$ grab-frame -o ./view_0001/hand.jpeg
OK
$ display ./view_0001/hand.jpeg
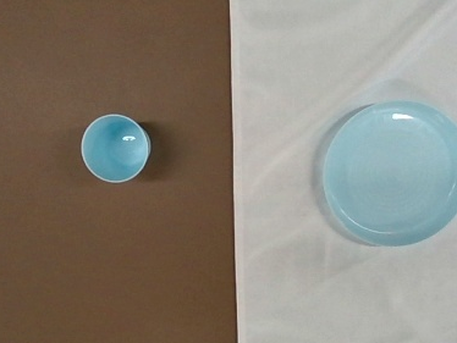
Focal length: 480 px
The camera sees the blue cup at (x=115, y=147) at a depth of 0.605 m.
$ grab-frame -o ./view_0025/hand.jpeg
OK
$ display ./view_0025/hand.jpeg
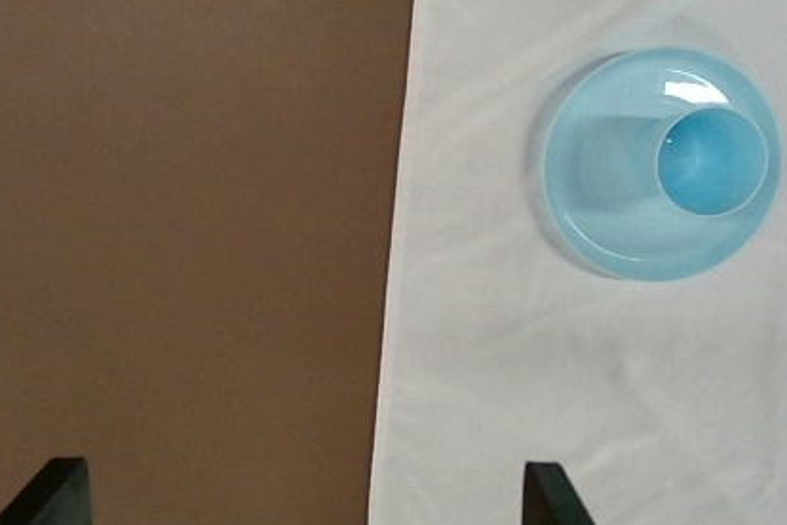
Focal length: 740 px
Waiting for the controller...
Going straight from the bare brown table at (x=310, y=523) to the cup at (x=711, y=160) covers 0.455 m.
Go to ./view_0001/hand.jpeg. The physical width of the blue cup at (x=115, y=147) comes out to 0.089 m.
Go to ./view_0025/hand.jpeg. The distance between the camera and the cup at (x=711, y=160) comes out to 0.552 m.
